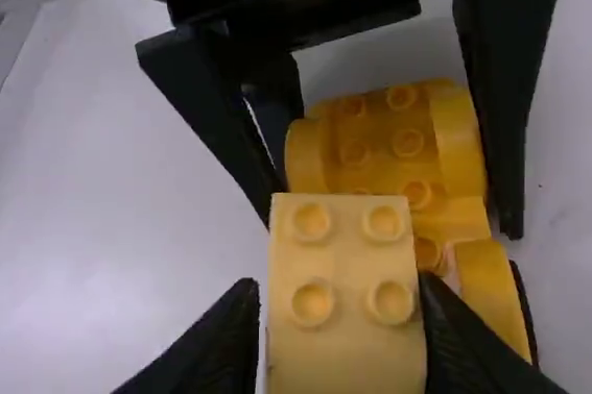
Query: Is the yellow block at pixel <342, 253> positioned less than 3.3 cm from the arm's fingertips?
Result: Yes
